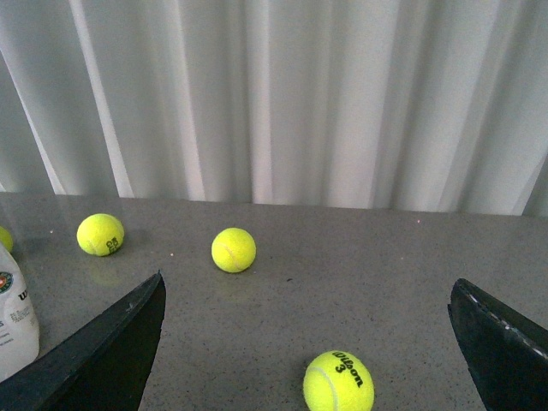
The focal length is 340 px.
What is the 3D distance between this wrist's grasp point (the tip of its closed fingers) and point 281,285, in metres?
0.411

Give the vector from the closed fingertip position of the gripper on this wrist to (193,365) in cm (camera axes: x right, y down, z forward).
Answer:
(-9.9, 15.3, 28.3)

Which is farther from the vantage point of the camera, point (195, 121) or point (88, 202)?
point (88, 202)

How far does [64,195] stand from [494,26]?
87.0 centimetres

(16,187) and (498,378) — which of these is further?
(16,187)

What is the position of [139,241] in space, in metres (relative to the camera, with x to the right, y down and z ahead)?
(-0.235, 0.056, 0.595)

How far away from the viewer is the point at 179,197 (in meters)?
0.754

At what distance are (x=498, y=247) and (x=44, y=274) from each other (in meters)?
0.753

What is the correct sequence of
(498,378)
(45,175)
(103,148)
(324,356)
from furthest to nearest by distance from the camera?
(45,175) > (103,148) > (324,356) > (498,378)

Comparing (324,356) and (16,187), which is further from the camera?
(16,187)

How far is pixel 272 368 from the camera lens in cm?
38.1

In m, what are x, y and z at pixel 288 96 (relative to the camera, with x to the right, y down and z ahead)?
(0.024, -0.202, 0.606)

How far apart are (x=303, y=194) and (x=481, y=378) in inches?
25.61

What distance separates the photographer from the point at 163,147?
696mm

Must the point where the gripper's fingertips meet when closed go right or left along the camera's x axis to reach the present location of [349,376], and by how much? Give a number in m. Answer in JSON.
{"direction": "right", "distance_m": 0.060}

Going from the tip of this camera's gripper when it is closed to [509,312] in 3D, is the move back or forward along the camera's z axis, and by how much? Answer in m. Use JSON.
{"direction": "back", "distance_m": 0.019}

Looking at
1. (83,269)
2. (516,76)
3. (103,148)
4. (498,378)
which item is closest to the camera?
(498,378)

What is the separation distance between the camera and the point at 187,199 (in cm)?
74.5

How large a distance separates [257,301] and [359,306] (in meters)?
0.140

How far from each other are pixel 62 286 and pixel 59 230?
0.170m

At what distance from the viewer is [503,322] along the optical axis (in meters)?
0.078

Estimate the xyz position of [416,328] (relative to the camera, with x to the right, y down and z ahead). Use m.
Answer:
(0.182, 0.152, 0.435)

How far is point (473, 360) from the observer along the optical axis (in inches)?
3.47

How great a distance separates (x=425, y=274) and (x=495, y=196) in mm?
301

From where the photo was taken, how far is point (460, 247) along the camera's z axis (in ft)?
1.945

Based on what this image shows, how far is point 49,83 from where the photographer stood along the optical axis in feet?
2.049

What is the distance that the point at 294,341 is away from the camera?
41.4 centimetres
